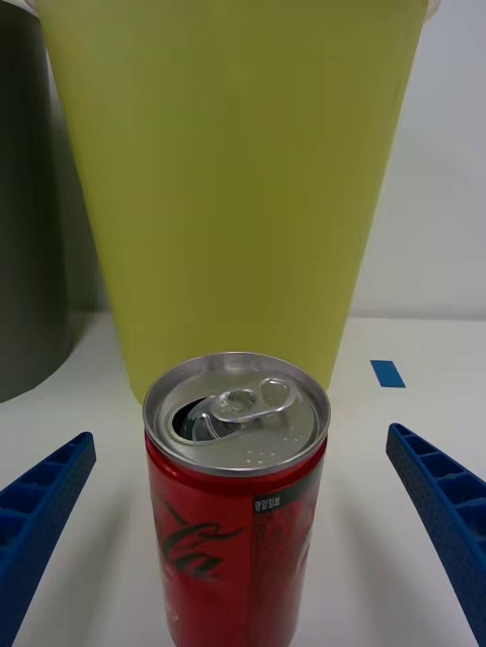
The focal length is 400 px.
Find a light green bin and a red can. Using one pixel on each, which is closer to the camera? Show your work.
Light green bin: at (233, 182), depth ≈ 17.2 cm
Red can: at (235, 501), depth ≈ 9.3 cm
Depths: 9.3 < 17.2
Closer: red can
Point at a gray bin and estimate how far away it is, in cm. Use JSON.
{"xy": [30, 212], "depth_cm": 24.8}
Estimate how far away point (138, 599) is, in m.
0.162
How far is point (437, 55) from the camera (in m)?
0.305
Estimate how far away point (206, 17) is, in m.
0.139
